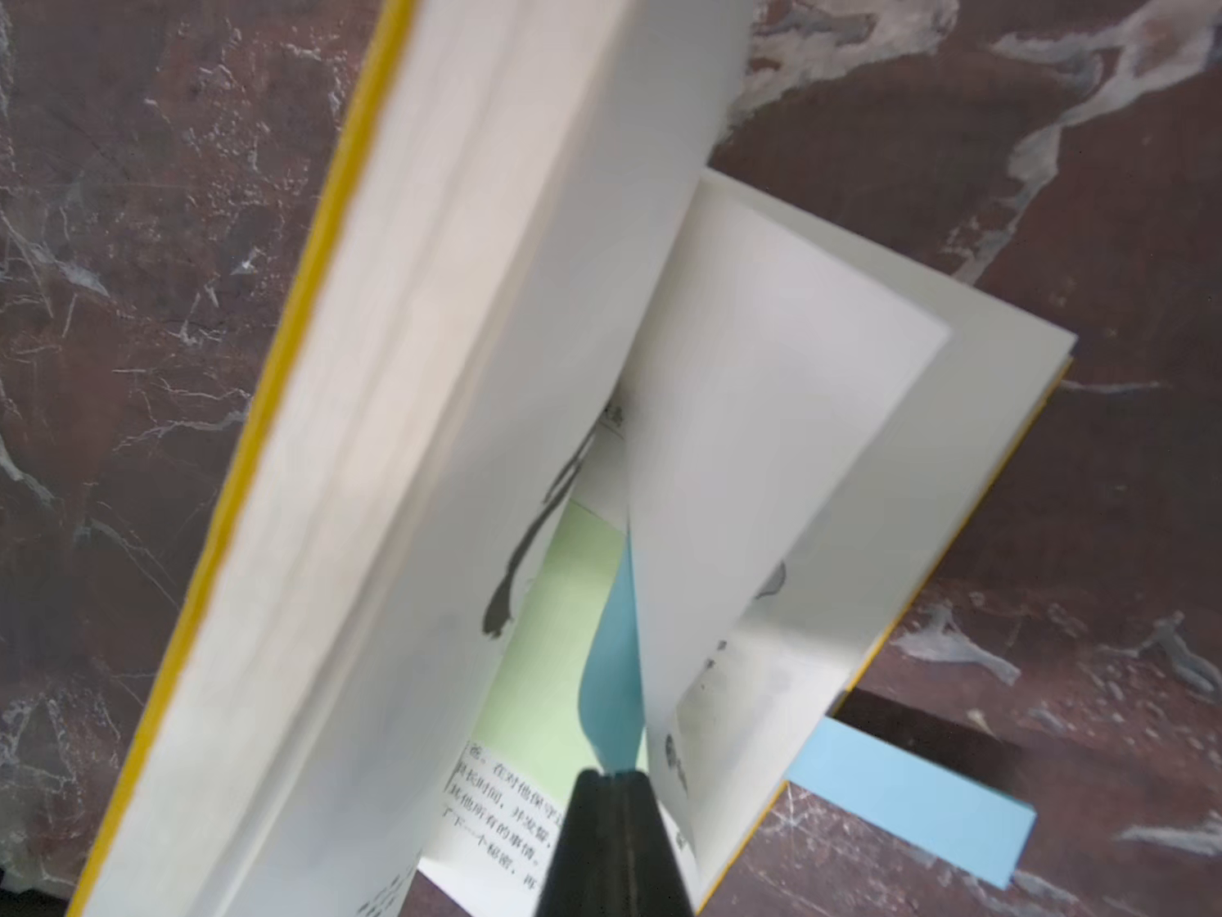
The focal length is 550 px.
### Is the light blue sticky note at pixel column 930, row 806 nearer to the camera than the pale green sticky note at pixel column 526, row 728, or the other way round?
the light blue sticky note

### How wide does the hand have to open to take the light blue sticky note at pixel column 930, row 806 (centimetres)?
2 centimetres

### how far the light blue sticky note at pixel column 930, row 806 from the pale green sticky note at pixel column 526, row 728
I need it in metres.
0.11 metres

